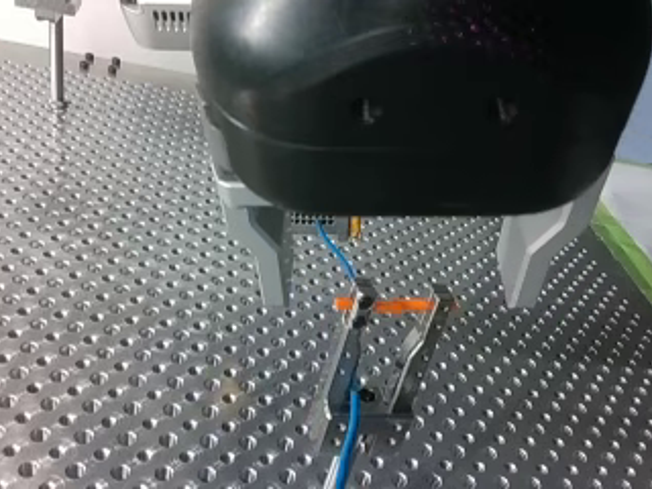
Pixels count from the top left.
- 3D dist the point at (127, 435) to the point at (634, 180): 74.3 cm
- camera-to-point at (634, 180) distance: 82.1 cm
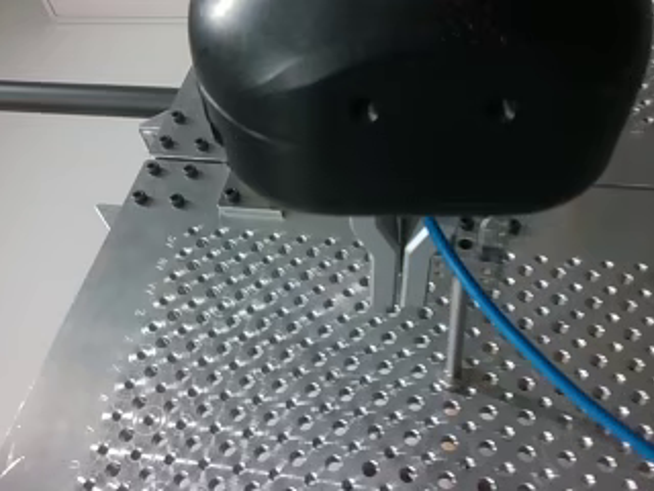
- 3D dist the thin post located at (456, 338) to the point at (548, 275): 10.8 cm
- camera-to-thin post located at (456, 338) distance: 31.7 cm
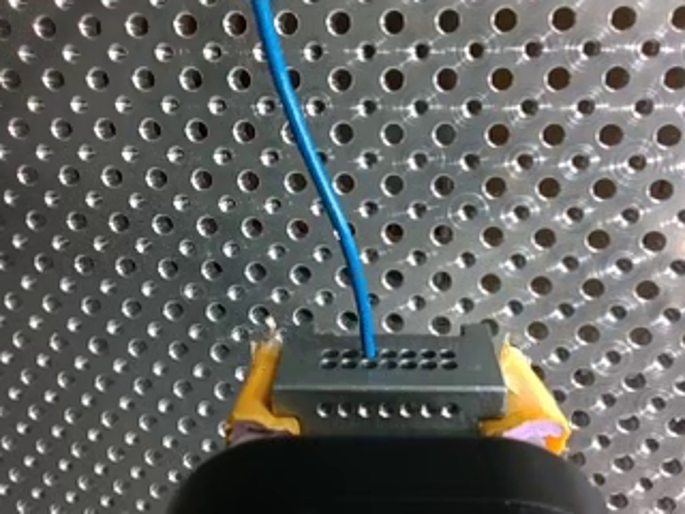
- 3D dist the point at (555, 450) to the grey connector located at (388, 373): 3.3 cm
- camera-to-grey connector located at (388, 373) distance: 11.6 cm
